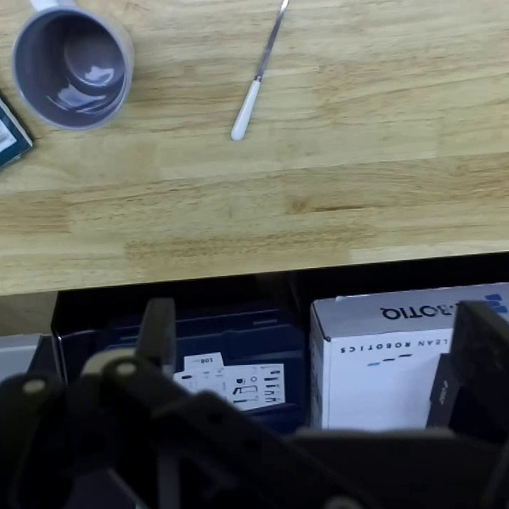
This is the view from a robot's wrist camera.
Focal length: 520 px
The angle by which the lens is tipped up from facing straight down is 28 deg.
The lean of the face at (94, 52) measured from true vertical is 88 deg.
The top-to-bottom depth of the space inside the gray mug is 12.1 centimetres.
